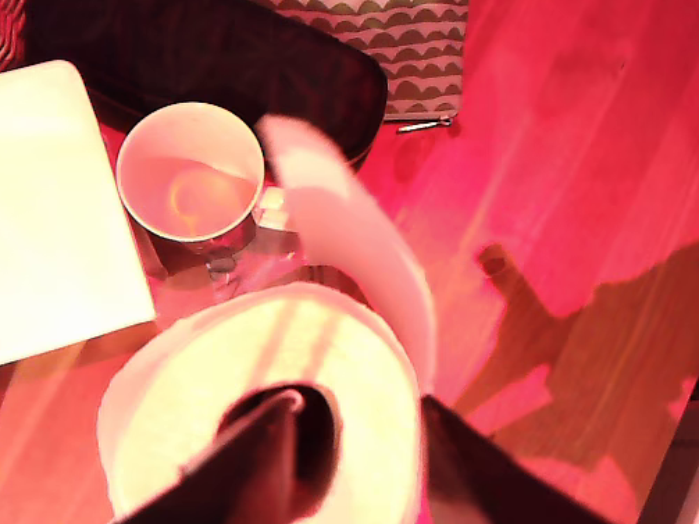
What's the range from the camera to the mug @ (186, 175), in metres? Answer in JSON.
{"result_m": 0.392}

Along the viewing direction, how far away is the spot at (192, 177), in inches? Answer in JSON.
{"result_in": 15.5}

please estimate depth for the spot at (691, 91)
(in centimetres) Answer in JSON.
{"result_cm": 46.7}

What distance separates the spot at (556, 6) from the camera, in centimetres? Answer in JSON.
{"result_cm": 47.6}

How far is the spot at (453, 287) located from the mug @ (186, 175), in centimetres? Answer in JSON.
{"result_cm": 19.0}

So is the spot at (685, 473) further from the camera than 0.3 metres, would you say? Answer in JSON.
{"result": true}

